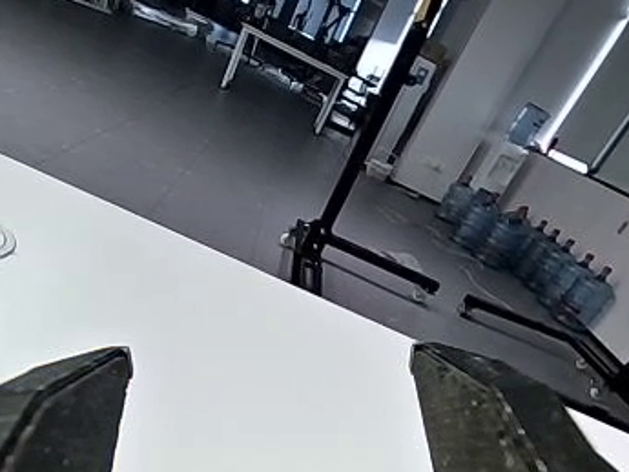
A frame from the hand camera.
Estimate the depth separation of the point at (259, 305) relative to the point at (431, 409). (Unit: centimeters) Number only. 29.3
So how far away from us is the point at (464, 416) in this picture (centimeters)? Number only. 8.1
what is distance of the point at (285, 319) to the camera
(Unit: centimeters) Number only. 38.3
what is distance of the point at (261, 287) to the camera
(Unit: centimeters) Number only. 41.6
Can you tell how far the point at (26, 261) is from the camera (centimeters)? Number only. 30.4
